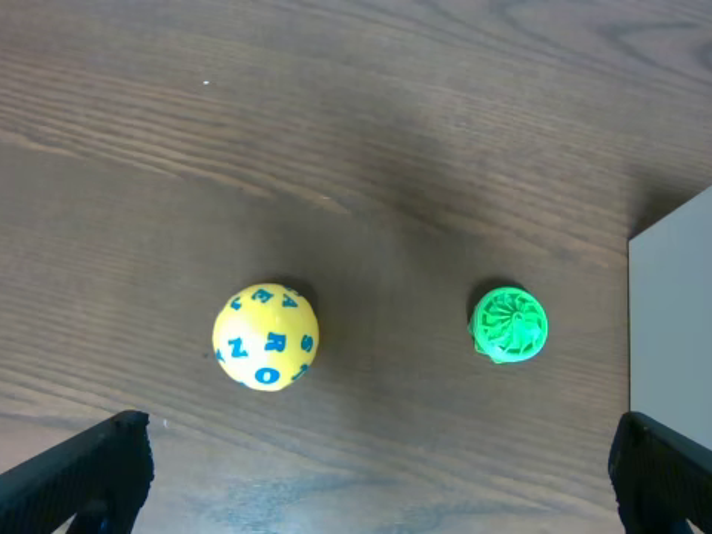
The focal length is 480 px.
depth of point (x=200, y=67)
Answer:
420 millimeters
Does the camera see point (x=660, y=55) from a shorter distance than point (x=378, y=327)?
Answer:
No
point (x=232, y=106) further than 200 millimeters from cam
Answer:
Yes
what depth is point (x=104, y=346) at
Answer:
336 millimeters
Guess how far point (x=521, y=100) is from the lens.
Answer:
424 millimeters
